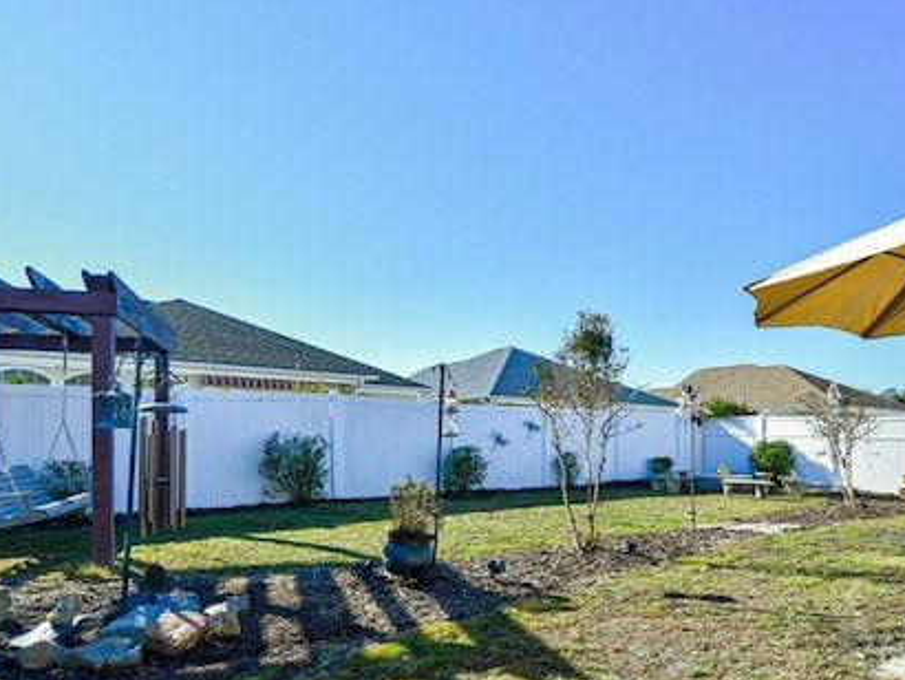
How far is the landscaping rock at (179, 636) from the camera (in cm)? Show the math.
Opposite edges: (143, 633), (208, 633)
True size ~ 35.6 cm
Apparent size = 208 - 143 = 65 px
Focal length ~ 670 px
Distance = focal length * true size / apparent size = 670 * 35.6 / 65 = 367.0 cm
